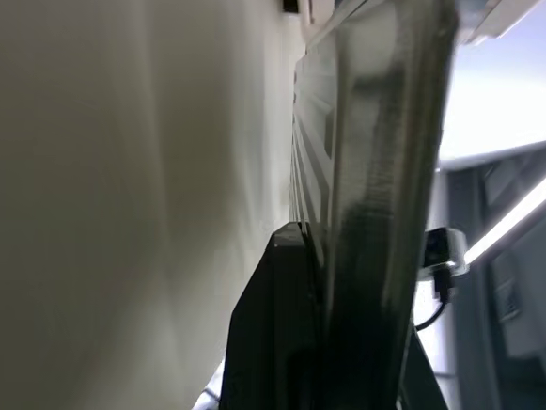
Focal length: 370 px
The point at x=404, y=43 lies at roughly 0.045 meters from the camera.
In camera coordinates, the point at x=304, y=277 has a depth of 0.069 meters.
Of the point at x=423, y=16 and the point at x=438, y=272, the one sitting further away is the point at x=438, y=272.
In camera coordinates, the point at x=417, y=5 has a depth of 0.043 meters.
Measured from the camera, the point at x=291, y=262 is 0.072 meters away.
Judging by eye, the point at x=452, y=238 is 0.353 meters from the camera.
Taking depth into account, the point at x=452, y=238 and the point at x=291, y=262 are 0.329 meters apart.
